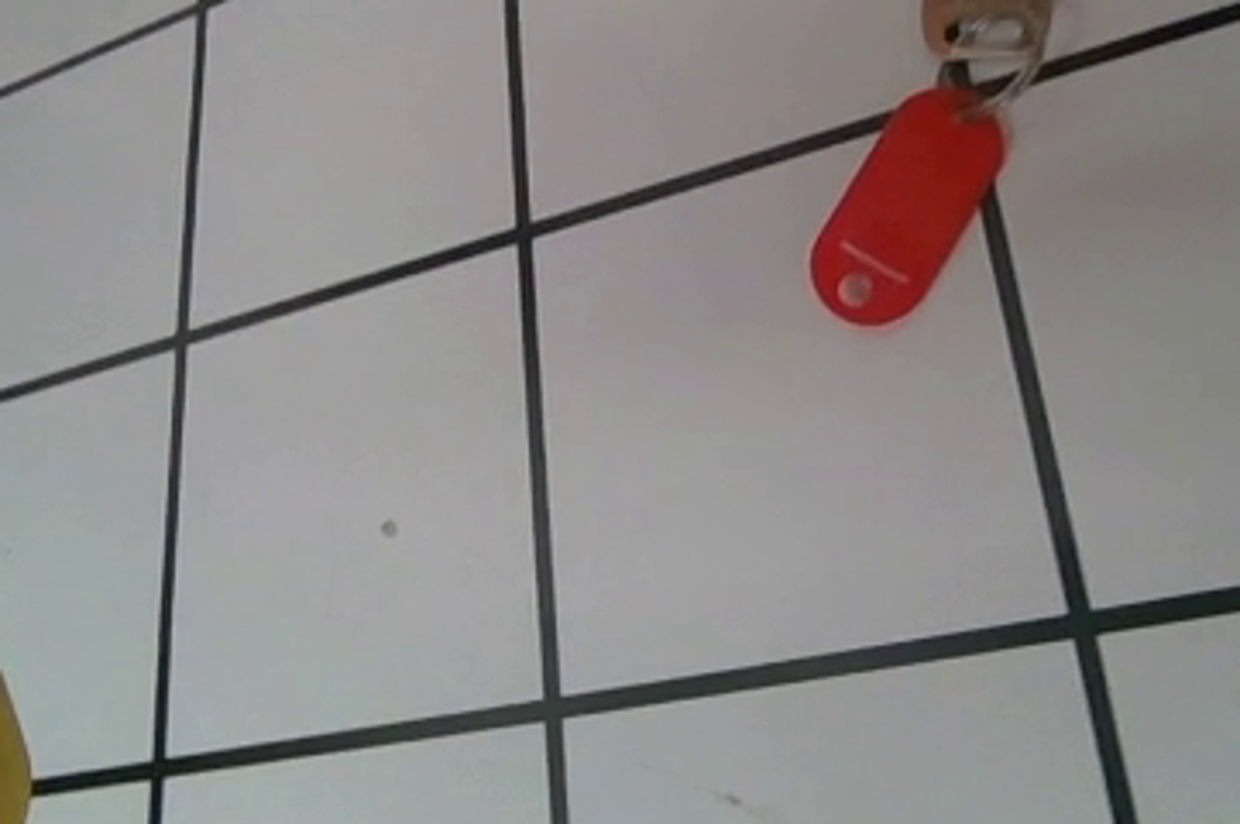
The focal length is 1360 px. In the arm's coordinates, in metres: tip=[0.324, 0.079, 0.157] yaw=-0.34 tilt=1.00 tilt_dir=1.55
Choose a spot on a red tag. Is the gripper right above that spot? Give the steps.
Red tag: pixel (901, 221)
Spot straight below the gripper: (1100, 812)
Gap right in the picture ≈ -0.019 m
Gap up in the picture ≈ 0.101 m
Picture right, in the arm's axes = (cos(yaw), sin(yaw)) = (cos(-0.34), sin(-0.34)) = (0.943, -0.333)
Picture up, in the arm's axes = (-sin(yaw), cos(yaw)) = (0.333, 0.943)
Move = gap right × picture right + gap up × picture up = -0.019 × (0.943, -0.333) + 0.101 × (0.333, 0.943) = (0.016, 0.102) m
Target = tip + move = (0.324, 0.079) + (0.016, 0.102) = (0.340, 0.181) m
Length of the move = √(0.016² + 0.102²) = 0.103 m
Lined up (within 0.02 m)? 0.103 ≥ 0.02, so no
